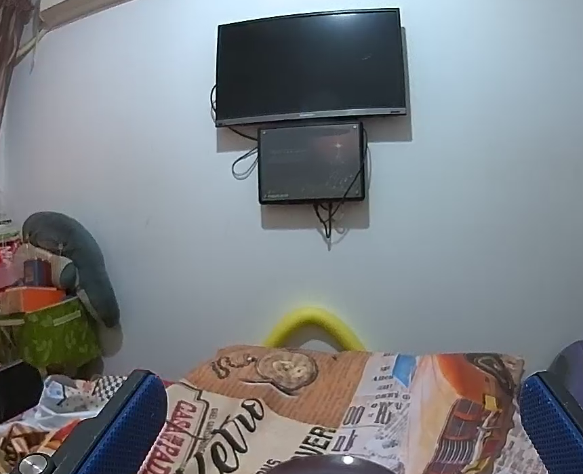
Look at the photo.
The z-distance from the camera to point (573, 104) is 1.34 m.
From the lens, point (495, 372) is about 0.73 m away.
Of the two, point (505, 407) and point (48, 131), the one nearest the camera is point (505, 407).
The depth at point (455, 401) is 0.64 m.
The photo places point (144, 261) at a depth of 1.74 m.
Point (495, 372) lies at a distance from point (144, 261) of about 1.46 m.
